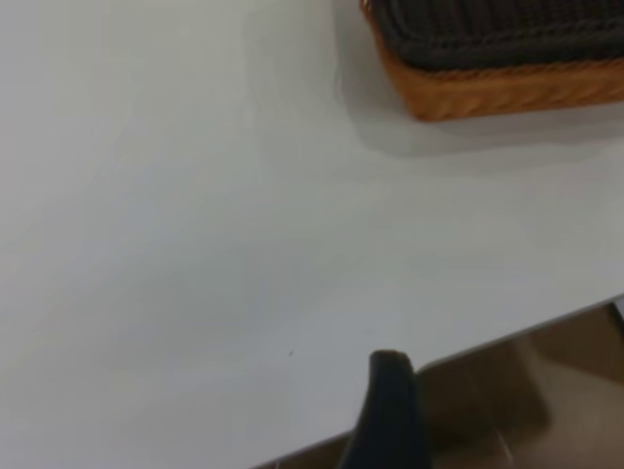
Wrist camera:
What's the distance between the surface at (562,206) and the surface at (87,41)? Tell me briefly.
roughly 441 mm
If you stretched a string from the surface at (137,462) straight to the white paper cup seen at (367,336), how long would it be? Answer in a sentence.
There isn't a white paper cup in this view.
